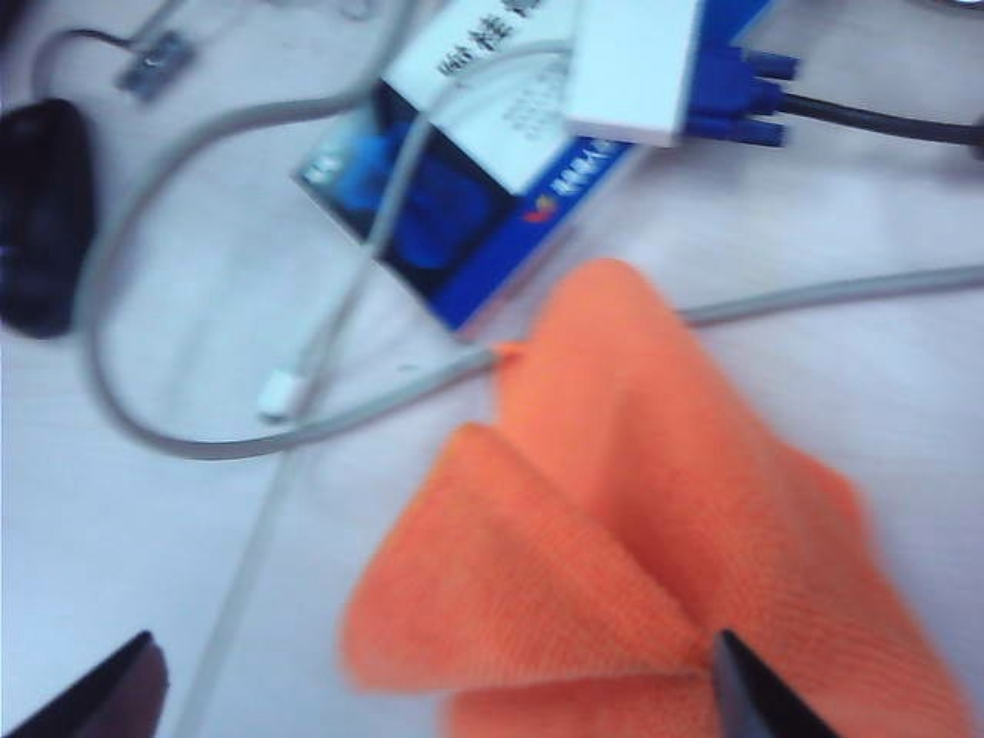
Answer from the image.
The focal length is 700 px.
If the white adapter located at (629, 71) were pushed straight away from the blue-and-white booklet located at (462, 186), which way would it move from the camera's view, left or right? Return JSON. Answer: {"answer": "right"}
A gripper heading camera-left to come level with the white adapter located at (629, 71) halts here. Which error is this, stopped short or overshot? Return JSON. Answer: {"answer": "overshot"}
If you slide a card upward over the picture from the bottom, which of the white adapter located at (629, 71) or the blue-and-white booklet located at (462, 186) disappears sooner? Return JSON. Answer: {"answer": "the blue-and-white booklet"}
